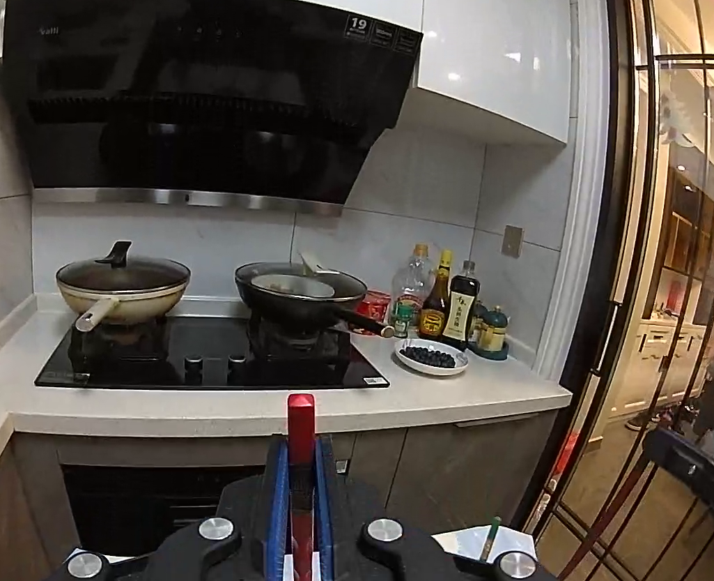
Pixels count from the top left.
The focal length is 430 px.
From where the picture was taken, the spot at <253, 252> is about 1233 mm away.
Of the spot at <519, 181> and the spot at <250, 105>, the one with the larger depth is the spot at <519, 181>.
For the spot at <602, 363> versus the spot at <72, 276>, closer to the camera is the spot at <72, 276>.
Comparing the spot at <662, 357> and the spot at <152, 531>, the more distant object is the spot at <662, 357>.
